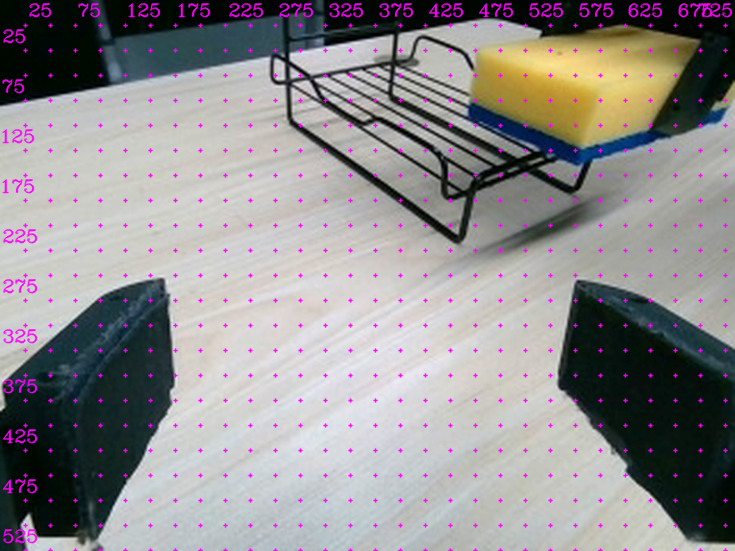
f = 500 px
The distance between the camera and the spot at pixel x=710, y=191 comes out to 35.7 centimeters.
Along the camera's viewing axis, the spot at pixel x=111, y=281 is 25.1 centimeters out.
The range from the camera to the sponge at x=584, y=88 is 20.2 centimeters.
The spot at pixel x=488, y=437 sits 19.9 centimeters from the camera.
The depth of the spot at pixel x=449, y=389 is 21.6 centimeters.
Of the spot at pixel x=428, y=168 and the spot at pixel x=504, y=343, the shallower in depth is the spot at pixel x=504, y=343.
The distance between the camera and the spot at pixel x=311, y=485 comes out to 17.8 centimeters.
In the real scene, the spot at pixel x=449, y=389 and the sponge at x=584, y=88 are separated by 13.2 centimeters, point to point.
